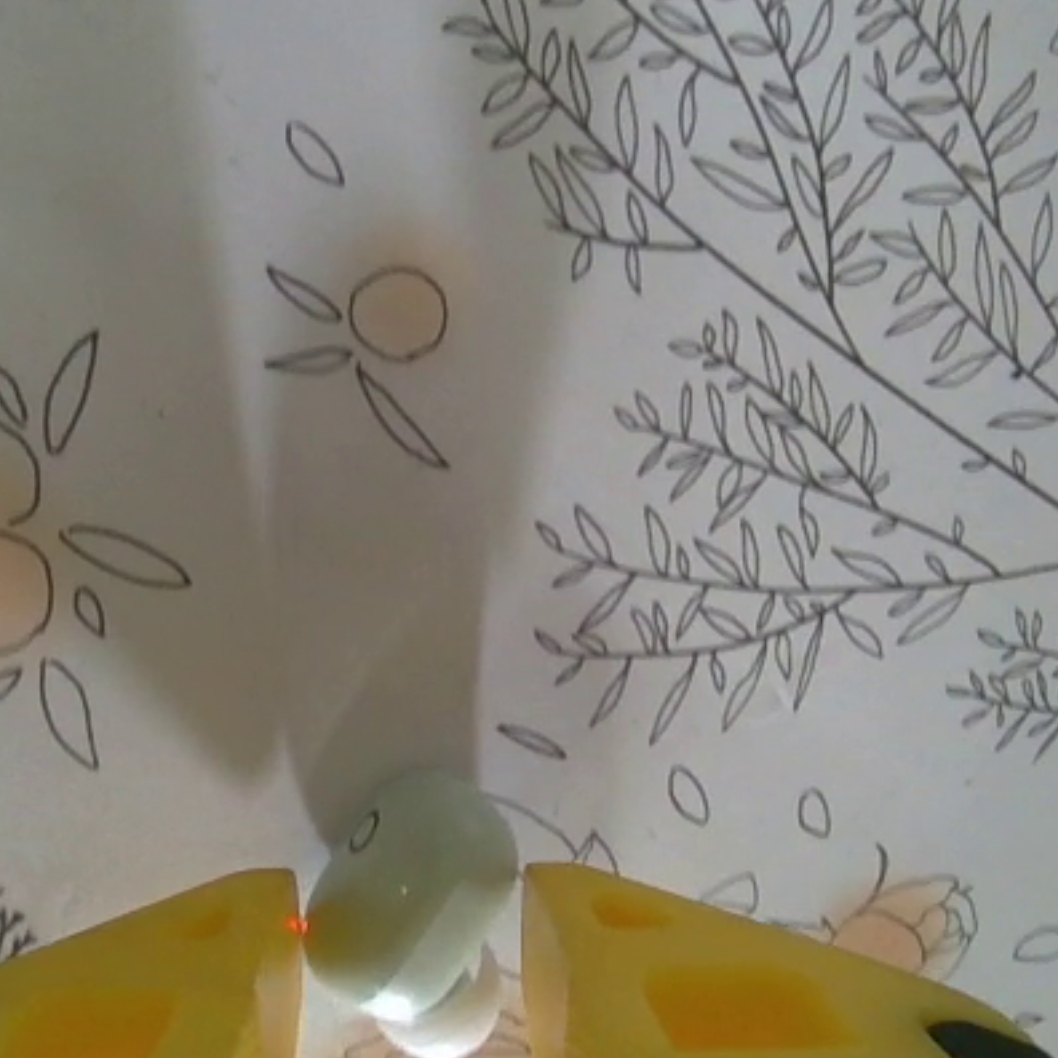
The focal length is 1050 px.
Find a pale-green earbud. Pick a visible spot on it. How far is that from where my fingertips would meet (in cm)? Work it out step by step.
Where the fingertips would meet: pixel (413, 915), depth ~ 9.3 cm
Pale-green earbud: pixel (418, 901), depth ~ 9.2 cm
Forward = object depth - fingertip depth = 9.2 - 9.3 = -0.1 cm
Right of the fingertips ~ 0.0 cm
Down from the fingertips ~ -0.2 cm
Total distance = sqrt(forward**2 + right**2 + down**2) = sqrt((-0.1)**2 + 0.0**2 + (-0.2)**2) = 0.2 cm
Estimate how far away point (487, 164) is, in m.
0.088
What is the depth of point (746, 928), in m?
0.076
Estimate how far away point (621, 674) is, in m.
0.102
